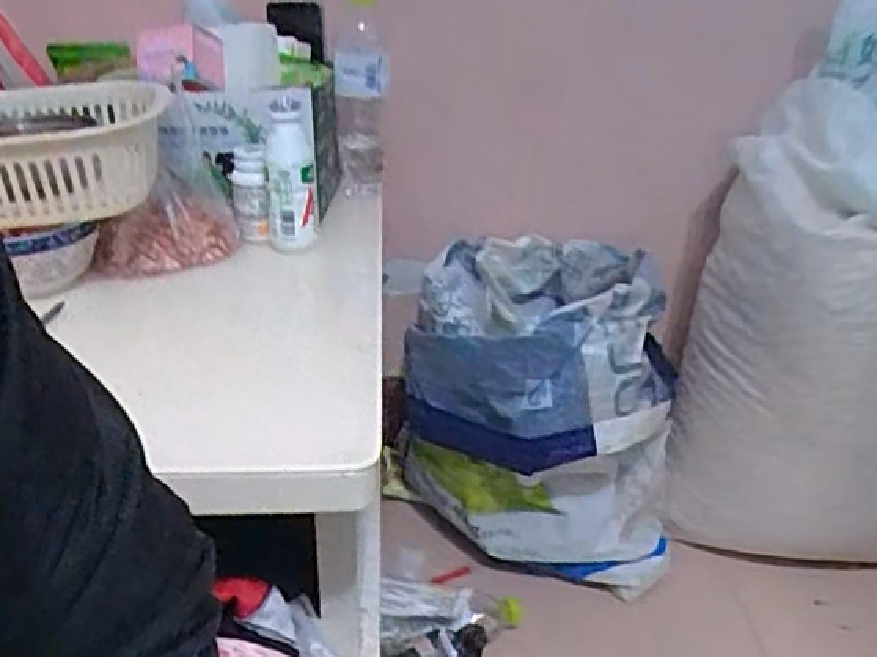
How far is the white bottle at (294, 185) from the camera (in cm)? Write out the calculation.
Endpoints: (284, 100), (292, 251)
Real size ≈ 15.9 cm
Size in the image = sqrt((292 - 284)^2 + (251 - 100)^2) = 151 px
Focal length ≈ 880 px
Distance from the camera = focal length * real size / size in the image = 880 * 15.9 / 151 = 92.7 cm
